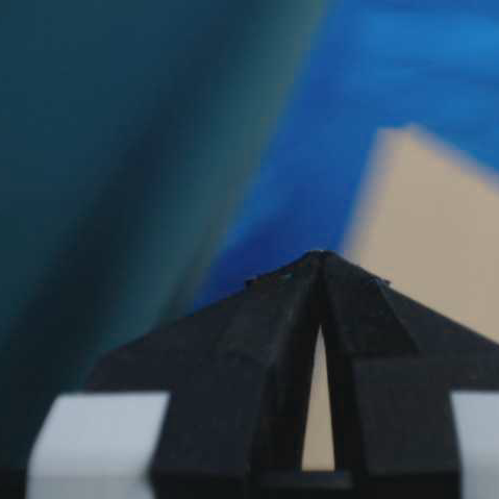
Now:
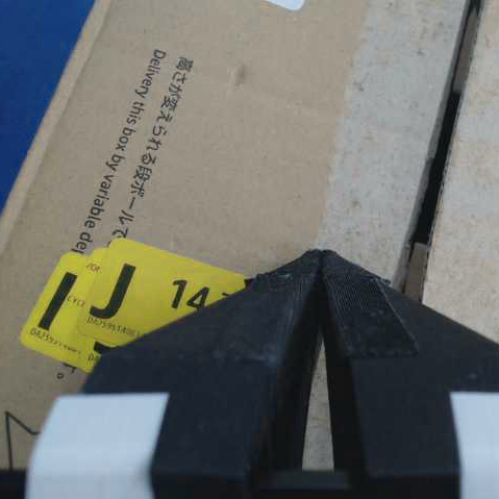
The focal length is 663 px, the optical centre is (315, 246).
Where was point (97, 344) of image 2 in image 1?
out of view
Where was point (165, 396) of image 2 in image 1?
on the gripper
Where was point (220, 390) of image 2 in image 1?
on the gripper
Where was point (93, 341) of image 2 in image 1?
out of view
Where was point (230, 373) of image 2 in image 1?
on the gripper
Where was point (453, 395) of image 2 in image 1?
on the gripper
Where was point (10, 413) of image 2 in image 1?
out of view
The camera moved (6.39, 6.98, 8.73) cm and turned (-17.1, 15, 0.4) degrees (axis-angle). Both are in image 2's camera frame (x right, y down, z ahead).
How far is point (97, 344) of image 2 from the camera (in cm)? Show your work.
Same point in image 1: out of view, so can't triangulate
Depth ≈ 16.6 cm
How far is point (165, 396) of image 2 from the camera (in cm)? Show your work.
Same point in image 1: it moves with the camera, so can't triangulate
Depth ≈ 7.1 cm
